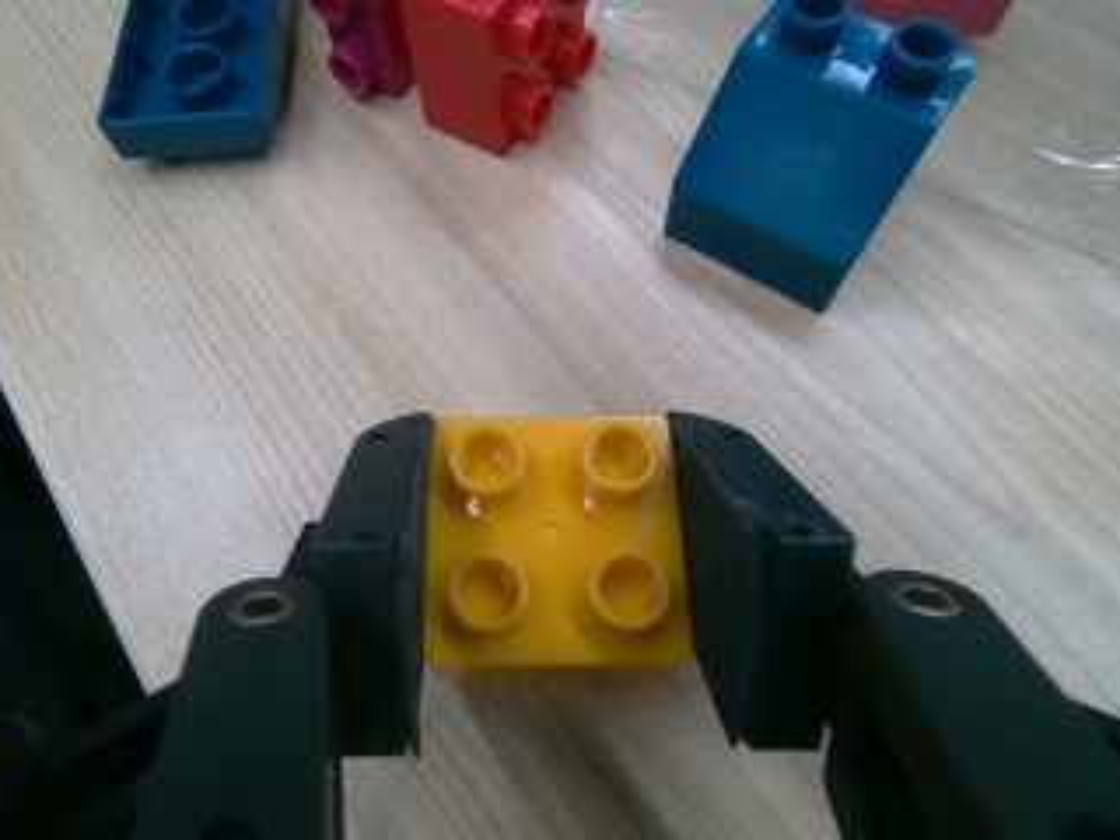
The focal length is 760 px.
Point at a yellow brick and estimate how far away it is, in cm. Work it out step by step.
Pixel: (558, 544)
Edges: (560, 418), (560, 666)
Size in the image = 666 - 418 = 248 px
Real size: about 2.8 cm
Distance from the camera = focal length * real size / size in the image = 760 * 2.8 / 248 = 8.6 cm
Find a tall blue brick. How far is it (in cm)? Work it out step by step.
Pixel: (813, 159)
Edges: (722, 84), (901, 181)
Size in the image = sqrt((901 - 722)^2 + (181 - 84)^2) = 204 px
Real size: about 3.0 cm
Distance from the camera = focal length * real size / size in the image = 760 * 3.0 / 204 = 11.2 cm
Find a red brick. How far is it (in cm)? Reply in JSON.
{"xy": [488, 61], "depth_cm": 12.9}
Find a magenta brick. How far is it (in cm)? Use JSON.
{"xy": [362, 43], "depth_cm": 14.6}
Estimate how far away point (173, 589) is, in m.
0.120
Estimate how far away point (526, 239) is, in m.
0.140
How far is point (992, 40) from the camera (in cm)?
14.8
